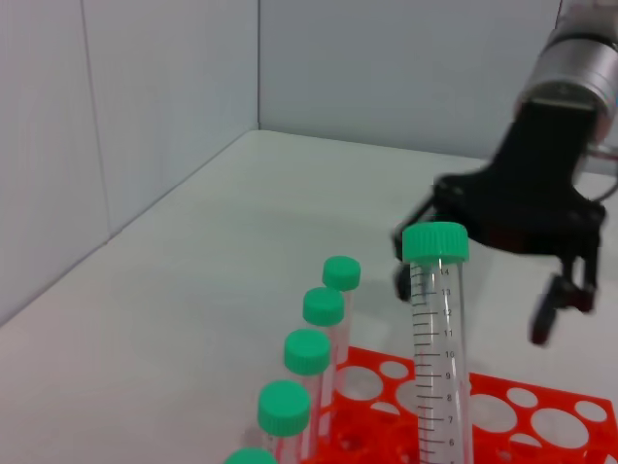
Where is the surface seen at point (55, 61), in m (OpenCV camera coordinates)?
(-0.191, -0.129, 0.449)

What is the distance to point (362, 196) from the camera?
0.690 metres

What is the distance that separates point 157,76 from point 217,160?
180 millimetres

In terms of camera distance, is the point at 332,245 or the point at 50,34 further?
the point at 332,245

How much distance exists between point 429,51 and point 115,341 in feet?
1.794

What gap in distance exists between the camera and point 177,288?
1.653 feet

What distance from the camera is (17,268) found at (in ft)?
1.505

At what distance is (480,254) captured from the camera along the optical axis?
0.585 meters

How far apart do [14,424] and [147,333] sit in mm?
110

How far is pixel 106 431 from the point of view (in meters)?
0.368

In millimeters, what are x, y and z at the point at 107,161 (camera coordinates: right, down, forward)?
(-183, -64, 539)

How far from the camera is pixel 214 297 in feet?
1.626

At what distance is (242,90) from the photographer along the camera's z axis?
80.0 cm

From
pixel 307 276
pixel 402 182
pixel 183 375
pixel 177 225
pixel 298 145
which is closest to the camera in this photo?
pixel 183 375

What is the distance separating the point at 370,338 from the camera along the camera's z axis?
1.513 feet

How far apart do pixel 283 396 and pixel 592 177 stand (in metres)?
0.679

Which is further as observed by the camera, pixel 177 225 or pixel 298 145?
pixel 298 145

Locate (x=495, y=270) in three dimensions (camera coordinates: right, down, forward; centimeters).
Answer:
(17.5, 3.7, 56.0)

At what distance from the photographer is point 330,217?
2.084ft

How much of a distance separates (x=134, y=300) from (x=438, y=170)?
44.4 cm

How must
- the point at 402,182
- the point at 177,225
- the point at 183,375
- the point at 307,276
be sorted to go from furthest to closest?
the point at 402,182, the point at 177,225, the point at 307,276, the point at 183,375

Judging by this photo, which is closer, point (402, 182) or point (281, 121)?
point (402, 182)

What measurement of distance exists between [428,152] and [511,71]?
0.146 metres
